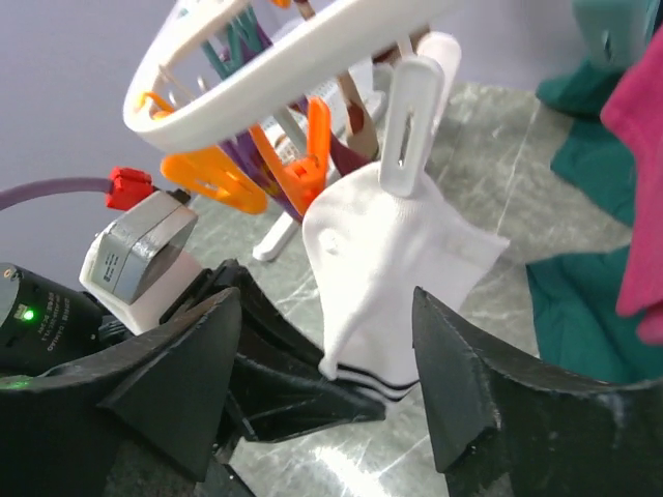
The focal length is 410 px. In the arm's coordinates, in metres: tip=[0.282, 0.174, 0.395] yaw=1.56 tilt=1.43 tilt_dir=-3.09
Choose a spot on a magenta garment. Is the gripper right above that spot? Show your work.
Magenta garment: at (632, 114)
Spot straight below the gripper: (388, 349)
Gap right in the image ≈ 0.192 m
Gap up in the image ≈ 0.219 m
Image right, in the arm's axes = (cos(yaw), sin(yaw)) = (cos(1.56), sin(1.56)) = (0.011, 1.000)
Image up, in the arm's axes = (-sin(yaw), cos(yaw)) = (-1.000, 0.011)
Move = gap right × image right + gap up × image up = 0.192 × (0.011, 1.000) + 0.219 × (-1.000, 0.011) = (-0.217, 0.194) m
Goal = tip + move = (0.282, 0.174) + (-0.217, 0.194) = (0.065, 0.368) m
Length of the move = √((-0.217)² + 0.194²) = 0.291 m
Lined up (within 0.02 m)? 0.291 ≥ 0.02, so no
